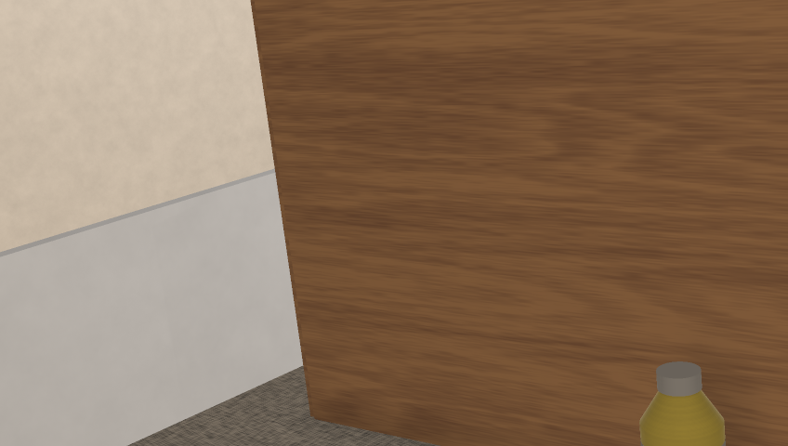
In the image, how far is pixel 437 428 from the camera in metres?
1.045

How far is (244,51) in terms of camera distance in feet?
13.415

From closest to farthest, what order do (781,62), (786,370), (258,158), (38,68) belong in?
(781,62) < (786,370) < (38,68) < (258,158)

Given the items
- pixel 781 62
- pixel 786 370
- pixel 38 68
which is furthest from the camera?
pixel 38 68

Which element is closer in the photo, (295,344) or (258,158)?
(295,344)

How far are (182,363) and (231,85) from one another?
268.3cm

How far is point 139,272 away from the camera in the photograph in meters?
1.430

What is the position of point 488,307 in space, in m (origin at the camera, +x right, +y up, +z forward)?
(0.076, -0.068, 0.975)

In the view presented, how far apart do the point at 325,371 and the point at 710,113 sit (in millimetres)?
451

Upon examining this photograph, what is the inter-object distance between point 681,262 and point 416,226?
231mm

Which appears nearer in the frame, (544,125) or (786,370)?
(786,370)

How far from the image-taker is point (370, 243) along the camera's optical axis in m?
1.032

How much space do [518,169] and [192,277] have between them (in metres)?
0.667

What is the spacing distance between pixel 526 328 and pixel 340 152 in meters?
0.217

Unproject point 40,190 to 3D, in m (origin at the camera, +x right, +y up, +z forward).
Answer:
(-1.089, 0.102, 3.739)

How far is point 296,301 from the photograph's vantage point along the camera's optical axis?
1110 mm

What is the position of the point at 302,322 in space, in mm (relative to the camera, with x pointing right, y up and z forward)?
(-84, -91, 1108)

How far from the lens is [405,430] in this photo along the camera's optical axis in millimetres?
1068

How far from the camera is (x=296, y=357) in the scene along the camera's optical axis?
5.313 feet

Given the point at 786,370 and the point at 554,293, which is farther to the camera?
the point at 554,293

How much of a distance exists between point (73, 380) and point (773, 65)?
89.9 cm

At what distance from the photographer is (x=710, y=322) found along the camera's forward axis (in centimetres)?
86.1

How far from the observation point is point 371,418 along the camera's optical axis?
1089mm
